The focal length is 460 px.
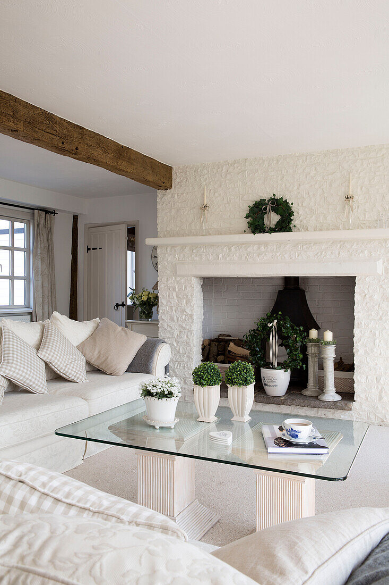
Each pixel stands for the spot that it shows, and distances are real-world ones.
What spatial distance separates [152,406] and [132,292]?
4518mm

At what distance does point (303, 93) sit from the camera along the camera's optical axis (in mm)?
3193

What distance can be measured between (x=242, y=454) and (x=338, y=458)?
425 millimetres

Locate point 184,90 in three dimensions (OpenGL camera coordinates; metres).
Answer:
(-0.07, 1.37, -3.17)

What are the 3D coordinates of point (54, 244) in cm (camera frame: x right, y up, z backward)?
(-217, 74, -721)

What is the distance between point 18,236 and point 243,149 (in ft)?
12.7

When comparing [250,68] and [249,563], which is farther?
[250,68]

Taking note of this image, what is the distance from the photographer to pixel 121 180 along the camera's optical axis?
5984mm

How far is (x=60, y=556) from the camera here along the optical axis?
0.50 meters

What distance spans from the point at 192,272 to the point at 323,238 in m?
1.47

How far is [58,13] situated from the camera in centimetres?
228

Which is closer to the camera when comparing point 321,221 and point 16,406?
point 16,406

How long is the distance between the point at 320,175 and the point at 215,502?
3213 mm

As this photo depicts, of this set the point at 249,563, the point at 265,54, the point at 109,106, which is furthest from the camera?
the point at 109,106

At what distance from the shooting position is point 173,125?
3.86 m

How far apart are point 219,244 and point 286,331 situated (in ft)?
3.80

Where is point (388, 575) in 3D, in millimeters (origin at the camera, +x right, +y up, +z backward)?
(239, -348, -574)

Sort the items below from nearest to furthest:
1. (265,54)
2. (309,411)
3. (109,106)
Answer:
(265,54) → (109,106) → (309,411)

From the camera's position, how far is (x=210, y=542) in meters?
2.25

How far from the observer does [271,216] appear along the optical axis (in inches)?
188

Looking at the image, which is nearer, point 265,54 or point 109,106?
point 265,54

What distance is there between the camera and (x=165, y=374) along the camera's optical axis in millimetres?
5012

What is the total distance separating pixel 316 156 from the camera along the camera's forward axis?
15.0ft
